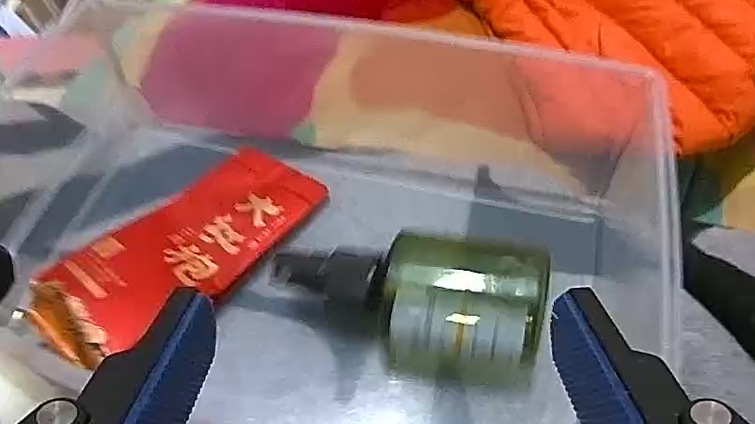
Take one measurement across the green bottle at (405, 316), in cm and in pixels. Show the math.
Real size ≈ 4.6 cm
Edge pixels: (400, 367), (415, 233)
Apparent size = √((415 − 400)² + (367 − 233)²) = 135 px
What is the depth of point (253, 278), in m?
0.227
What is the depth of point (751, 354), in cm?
17.8
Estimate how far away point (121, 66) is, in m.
0.274
